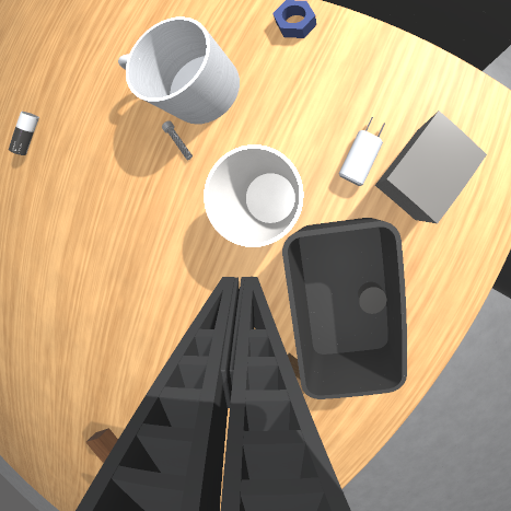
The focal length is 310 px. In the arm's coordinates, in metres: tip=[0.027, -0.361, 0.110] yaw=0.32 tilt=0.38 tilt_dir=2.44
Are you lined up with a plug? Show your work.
Plug: at (361, 157)
Spot straight below the gripper: (300, 238)
Offset right in the picture ≈ 0.059 m
Offset up in the picture ≈ 0.075 m
Picture right, in the arm's axes = (cos(yaw), sin(yaw)) = (cos(0.32), sin(0.32)) = (0.949, 0.315)
Picture up, in the arm's axes = (-sin(yaw), cos(yaw)) = (-0.315, 0.949)
Move = offset right × picture right + offset up × picture up = 0.059 × (0.949, 0.315) + 0.075 × (-0.315, 0.949) = (0.032, 0.090) m
Target = tip + move = (0.027, -0.361) + (0.032, 0.090) = (0.059, -0.271) m
Length of the move = √(0.032² + 0.090²) = 0.096 m
Lined up (within 0.02 m)? 0.096 ≥ 0.02, so no
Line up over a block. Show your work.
Block: at (431, 170)
Spot straight below the gripper: (300, 238)
Offset right in the picture ≈ 0.109 m
Offset up in the picture ≈ 0.060 m
Picture right, in the arm's axes = (cos(yaw), sin(yaw)) = (cos(0.32), sin(0.32)) = (0.949, 0.315)
Picture up, in the arm's axes = (-sin(yaw), cos(yaw)) = (-0.315, 0.949)
Move = offset right × picture right + offset up × picture up = 0.109 × (0.949, 0.315) + 0.060 × (-0.315, 0.949) = (0.085, 0.091) m
Target = tip + move = (0.027, -0.361) + (0.085, 0.091) = (0.112, -0.270) m
Length of the move = √(0.085² + 0.091²) = 0.125 m
Lined up already (within 0.02 m)? 0.125 ≥ 0.02, so no
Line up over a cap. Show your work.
Cap: at (371, 298)
Spot straight below the gripper: (300, 238)
Offset right in the picture ≈ 0.069 m
Offset up in the picture ≈ -0.052 m
Picture right, in the arm's axes = (cos(yaw), sin(yaw)) = (cos(0.32), sin(0.32)) = (0.949, 0.315)
Picture up, in the arm's axes = (-sin(yaw), cos(yaw)) = (-0.315, 0.949)
Move = offset right × picture right + offset up × picture up = 0.069 × (0.949, 0.315) + (-0.052) × (-0.315, 0.949) = (0.082, -0.028) m
Target = tip + move = (0.027, -0.361) + (0.082, -0.028) = (0.109, -0.389) m
Length of the move = √(0.082² + (-0.028)²) = 0.087 m
Lined up already (within 0.02 m)? 0.087 ≥ 0.02, so no
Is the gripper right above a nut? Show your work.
Nut: at (292, 11)
Spot straight below the gripper: (300, 238)
Offset right in the picture ≈ -0.001 m
Offset up in the picture ≈ 0.245 m
Picture right, in the arm's axes = (cos(yaw), sin(yaw)) = (cos(0.32), sin(0.32)) = (0.949, 0.315)
Picture up, in the arm's axes = (-sin(yaw), cos(yaw)) = (-0.315, 0.949)
Move = offset right × picture right + offset up × picture up = -0.001 × (0.949, 0.315) + 0.245 × (-0.315, 0.949) = (-0.078, 0.232) m
Target = tip + move = (0.027, -0.361) + (-0.078, 0.232) = (-0.051, -0.129) m
Length of the move = √((-0.078)² + 0.232²) = 0.245 m
Lined up (within 0.02 m)? 0.245 ≥ 0.02, so no
